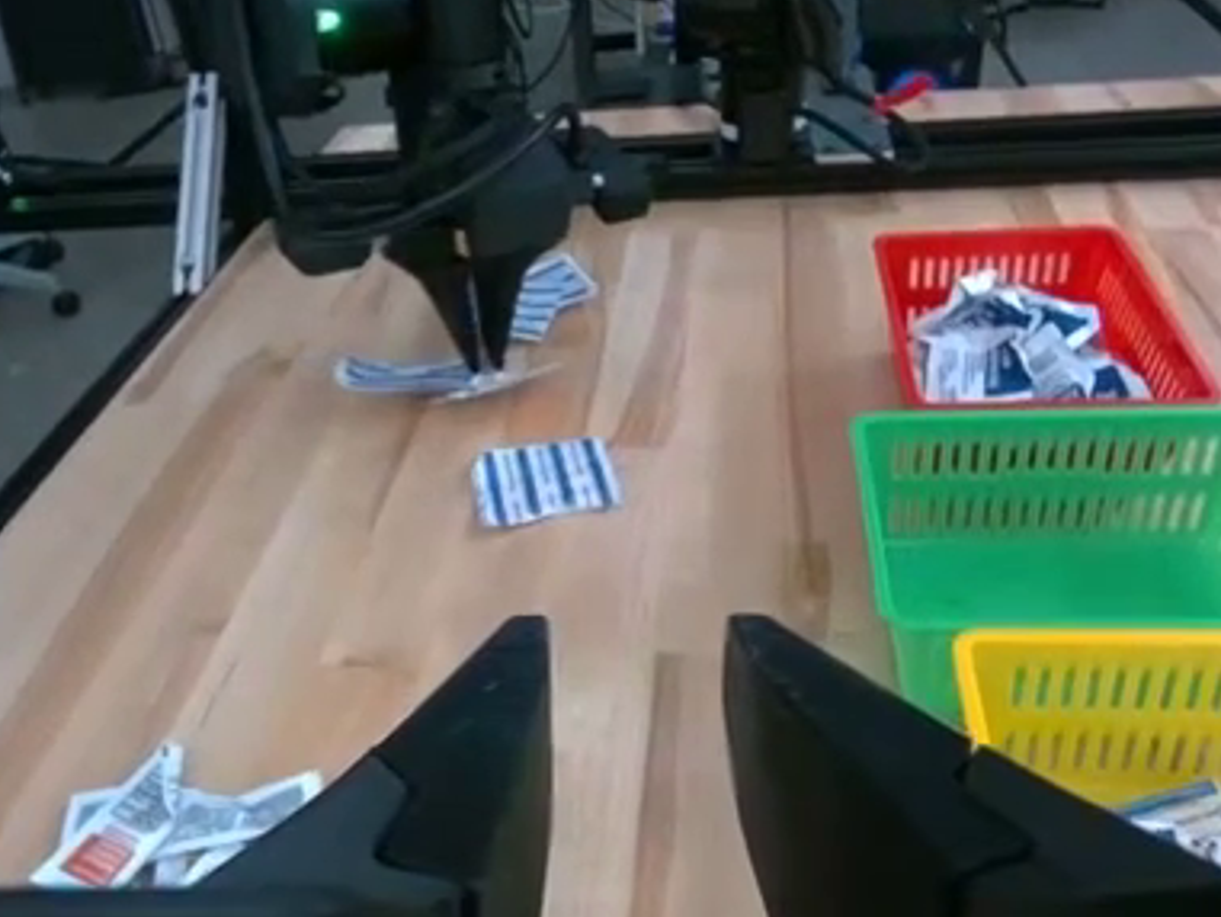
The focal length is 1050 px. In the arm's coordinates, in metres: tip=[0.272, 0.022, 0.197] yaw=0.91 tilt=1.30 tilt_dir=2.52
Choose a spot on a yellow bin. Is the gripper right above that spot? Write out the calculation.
Yellow bin: at (1132, 713)
Going straight down, the gripper lands: below the image
Gap right in the image ≈ 0.134 m
Gap up in the image ≈ 0.135 m
Image right, in the arm's axes = (cos(yaw), sin(yaw)) = (cos(0.91), sin(0.91)) = (0.614, 0.790)
Image up, in the arm's axes = (-sin(yaw), cos(yaw)) = (-0.790, 0.614)
Move = gap right × image right + gap up × image up = 0.134 × (0.614, 0.790) + 0.135 × (-0.790, 0.614) = (-0.024, 0.189) m
Goal = tip + move = (0.272, 0.022) + (-0.024, 0.189) = (0.248, 0.211) m
Length of the move = √((-0.024)² + 0.189²) = 0.191 m
Lined up (within 0.02 m)? 0.191 ≥ 0.02, so no
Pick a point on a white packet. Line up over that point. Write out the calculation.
White packet: at (100, 857)
Going straight down, the gripper lands: below the image
Gap right in the image ≈ -0.192 m
Gap up in the image ≈ 0.125 m
Image right, in the arm's axes = (cos(yaw), sin(yaw)) = (cos(0.91), sin(0.91)) = (0.614, 0.790)
Image up, in the arm's axes = (-sin(yaw), cos(yaw)) = (-0.790, 0.614)
Move = gap right × image right + gap up × image up = -0.192 × (0.614, 0.790) + 0.125 × (-0.790, 0.614) = (-0.217, -0.075) m
Goal = tip + move = (0.272, 0.022) + (-0.217, -0.075) = (0.055, -0.053) m
Length of the move = √((-0.217)² + (-0.075)²) = 0.230 m
Already lined up (within 0.02 m)? 0.230 ≥ 0.02, so no
